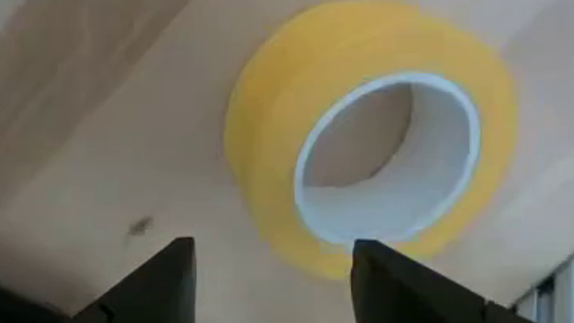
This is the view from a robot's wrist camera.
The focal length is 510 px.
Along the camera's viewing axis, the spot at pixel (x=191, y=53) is 0.11m out.
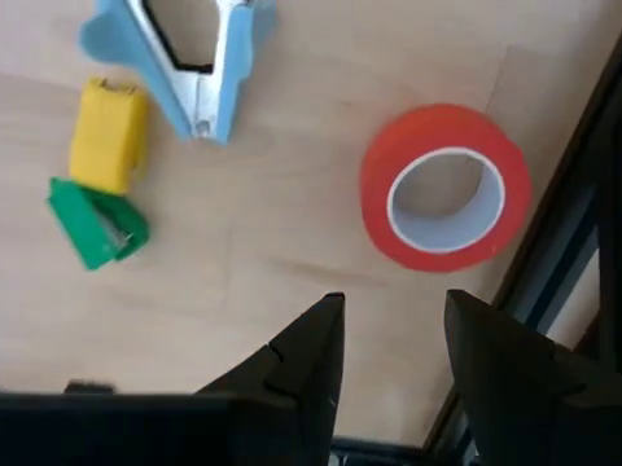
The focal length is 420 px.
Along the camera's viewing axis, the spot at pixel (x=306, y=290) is 0.21m out.
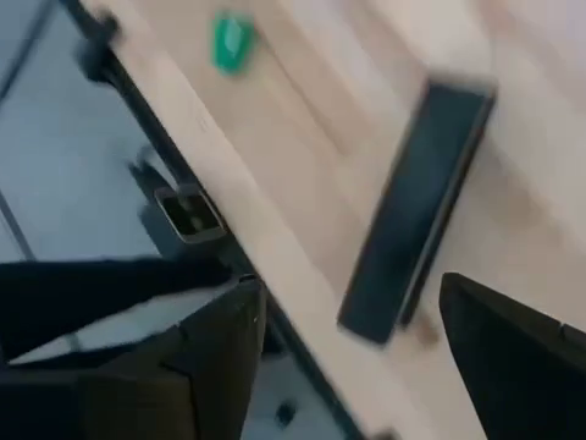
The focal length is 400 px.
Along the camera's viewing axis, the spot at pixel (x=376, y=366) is 0.27m out.
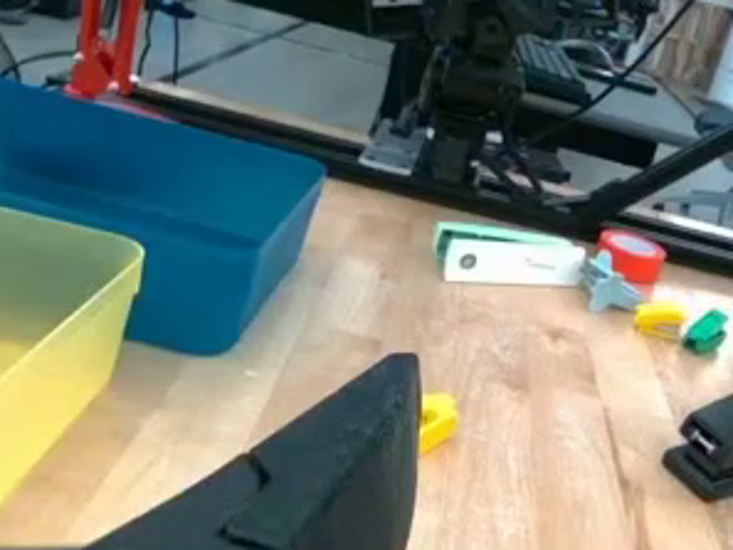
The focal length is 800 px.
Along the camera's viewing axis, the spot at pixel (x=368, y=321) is 0.52m out.
